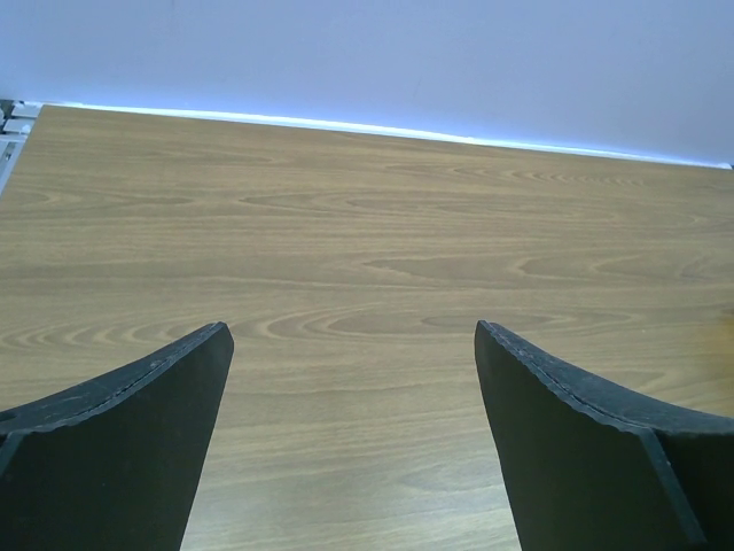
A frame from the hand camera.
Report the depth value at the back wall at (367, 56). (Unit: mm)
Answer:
562
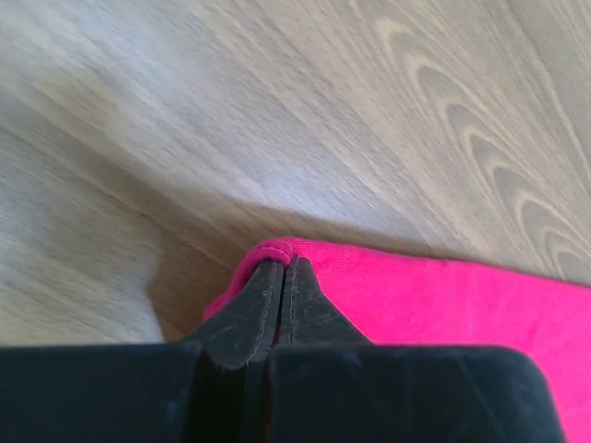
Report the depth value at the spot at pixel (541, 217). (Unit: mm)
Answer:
263
